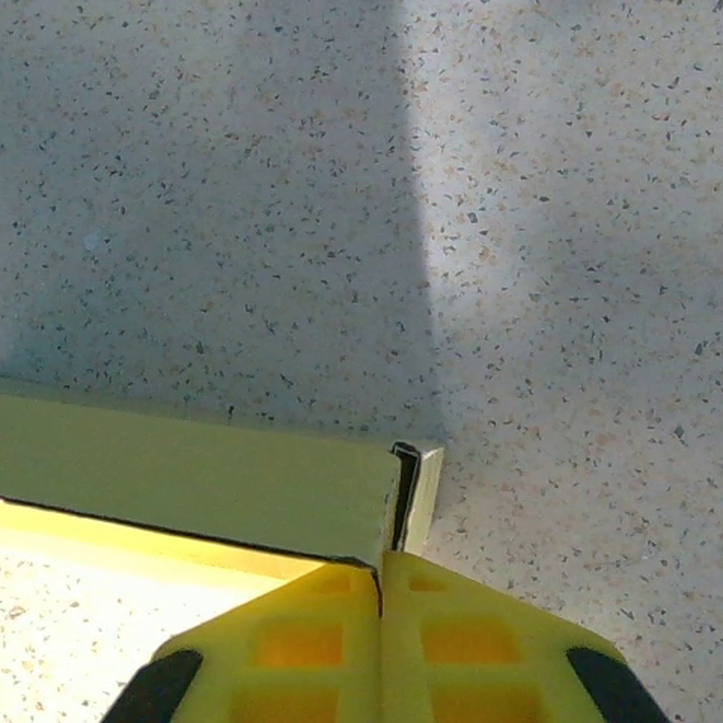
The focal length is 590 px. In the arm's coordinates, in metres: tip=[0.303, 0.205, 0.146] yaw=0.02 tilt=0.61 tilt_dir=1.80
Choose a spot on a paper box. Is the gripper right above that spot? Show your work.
Paper box: at (161, 475)
Spot straight below the gripper: (432, 505)
Gap right in the picture ≈ -0.043 m
Gap up in the picture ≈ 0.017 m
Picture right, in the arm's axes = (cos(yaw), sin(yaw)) = (cos(0.02), sin(0.02)) = (1.000, 0.020)
Picture up, in the arm's axes = (-sin(yaw), cos(yaw)) = (-0.020, 1.000)
Move = gap right · picture right + gap up · picture up = -0.043 · (1.000, 0.020) + 0.017 · (-0.020, 1.000) = (-0.043, 0.016) m
New position = tip + move = (0.303, 0.205) + (-0.043, 0.016) = (0.260, 0.221) m
Distance to move = √((-0.043)² + 0.016²) = 0.046 m
Lined up (within 0.02 m)? 0.046 ≥ 0.02, so no
